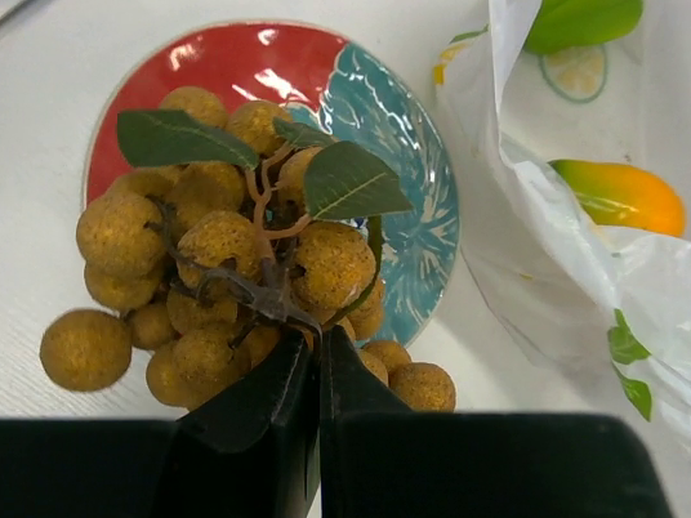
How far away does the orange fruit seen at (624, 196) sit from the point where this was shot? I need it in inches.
12.5
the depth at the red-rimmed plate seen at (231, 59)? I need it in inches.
11.0
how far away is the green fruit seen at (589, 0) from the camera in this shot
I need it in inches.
13.4
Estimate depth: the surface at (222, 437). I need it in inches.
2.7
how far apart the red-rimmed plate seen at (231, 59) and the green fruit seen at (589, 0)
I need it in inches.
9.5
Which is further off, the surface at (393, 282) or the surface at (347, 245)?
surface at (393, 282)
